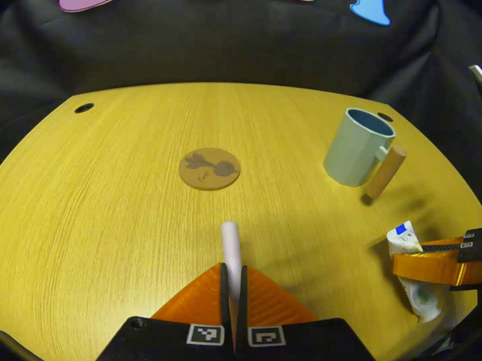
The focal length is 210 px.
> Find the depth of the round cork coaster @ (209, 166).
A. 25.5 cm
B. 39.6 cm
A
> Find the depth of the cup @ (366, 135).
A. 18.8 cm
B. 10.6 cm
A
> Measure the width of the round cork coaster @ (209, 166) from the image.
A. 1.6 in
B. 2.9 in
B
